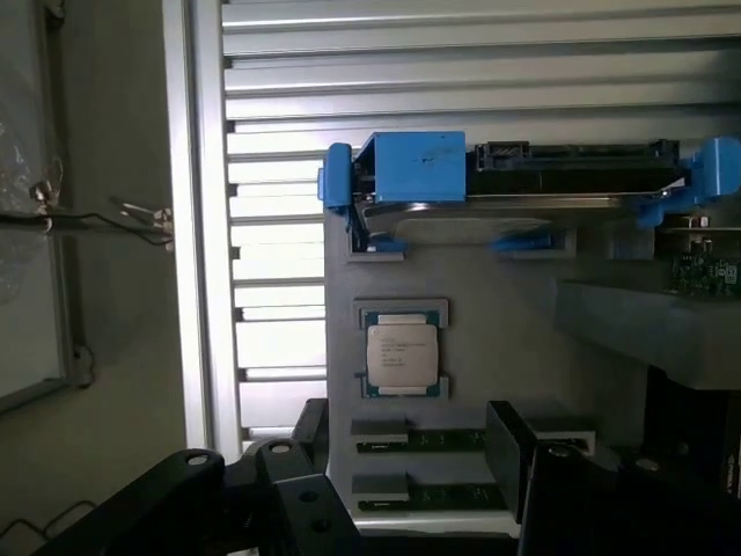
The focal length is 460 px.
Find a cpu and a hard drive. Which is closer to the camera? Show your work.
Cpu: at (402, 351), depth ~ 27.3 cm
Hard drive: at (521, 185), depth ~ 13.4 cm
Comparison: 13.4 < 27.3
Closer to the camera: hard drive
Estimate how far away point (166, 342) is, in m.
1.13
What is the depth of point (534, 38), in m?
0.28
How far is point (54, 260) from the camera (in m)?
1.02
